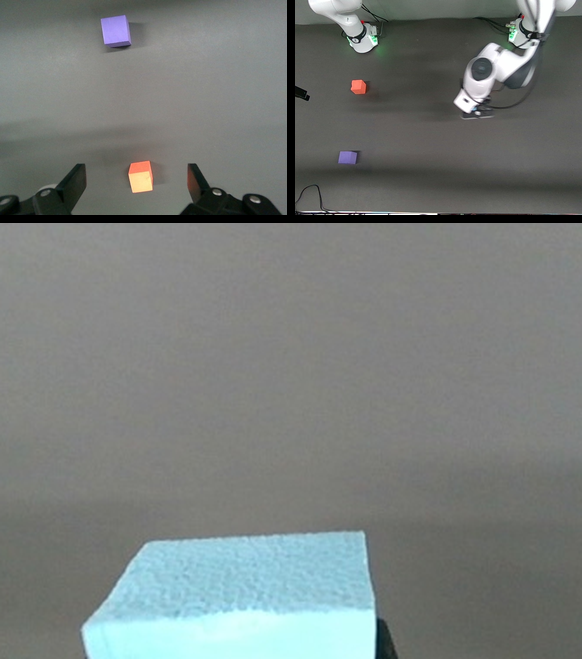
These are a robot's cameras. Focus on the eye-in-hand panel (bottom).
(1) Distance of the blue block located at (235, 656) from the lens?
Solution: Around 0.127 meters.
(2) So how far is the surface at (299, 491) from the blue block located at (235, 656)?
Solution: Just about 0.236 meters.
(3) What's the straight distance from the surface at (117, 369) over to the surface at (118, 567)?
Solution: About 0.110 meters, straight-line.
